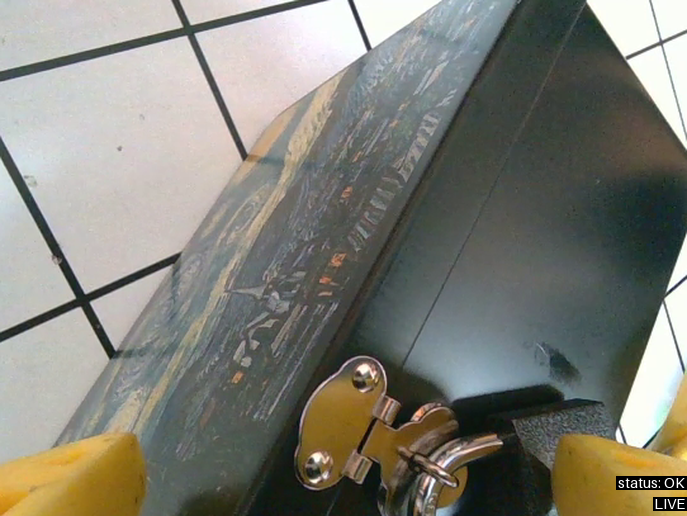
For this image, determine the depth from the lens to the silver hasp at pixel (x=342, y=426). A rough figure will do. Close to 0.08 m.
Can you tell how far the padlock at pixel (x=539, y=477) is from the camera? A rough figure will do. Estimated at 0.10 m.
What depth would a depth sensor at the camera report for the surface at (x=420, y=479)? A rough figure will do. It's 0.09 m away.
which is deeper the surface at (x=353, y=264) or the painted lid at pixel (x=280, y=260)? The painted lid at pixel (x=280, y=260) is more distant.
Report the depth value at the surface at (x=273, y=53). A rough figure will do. I'd say 0.27 m.
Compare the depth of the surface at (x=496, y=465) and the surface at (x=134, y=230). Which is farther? The surface at (x=134, y=230), I'd say.
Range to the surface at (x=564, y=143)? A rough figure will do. The depth is 0.11 m.
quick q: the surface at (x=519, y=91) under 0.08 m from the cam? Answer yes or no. No.
